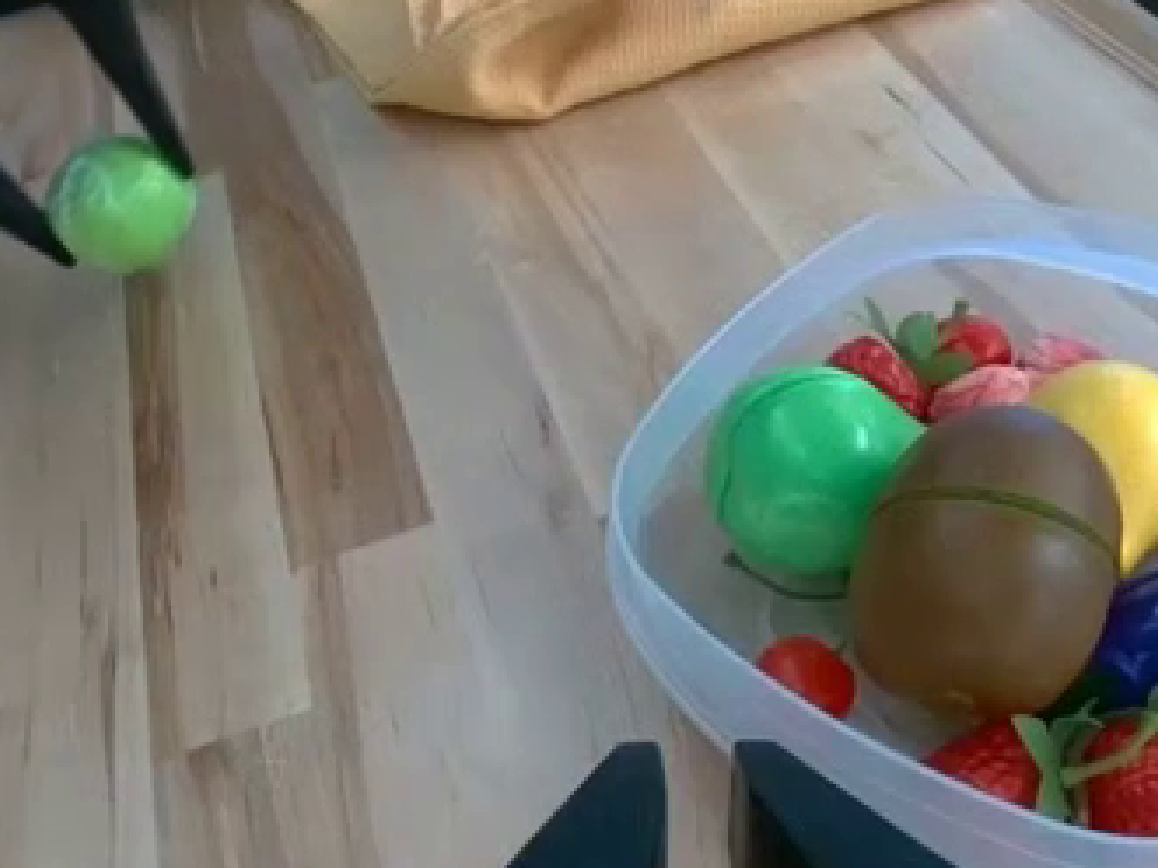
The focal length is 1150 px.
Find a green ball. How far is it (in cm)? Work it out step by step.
Pixel: (117, 204)
Edges: (76, 253), (163, 157)
Apparent size = sqrt((163 - 76)^2 + (253 - 157)^2) = 130 px
Actual size ≈ 4.4 cm
Depth = focal length * actual size / apparent size = 1150 * 4.4 / 130 = 38.9 cm
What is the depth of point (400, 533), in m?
0.33
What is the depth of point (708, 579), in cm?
30.3
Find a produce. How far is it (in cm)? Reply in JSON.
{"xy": [1107, 397], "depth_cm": 25.9}
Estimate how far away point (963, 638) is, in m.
0.22
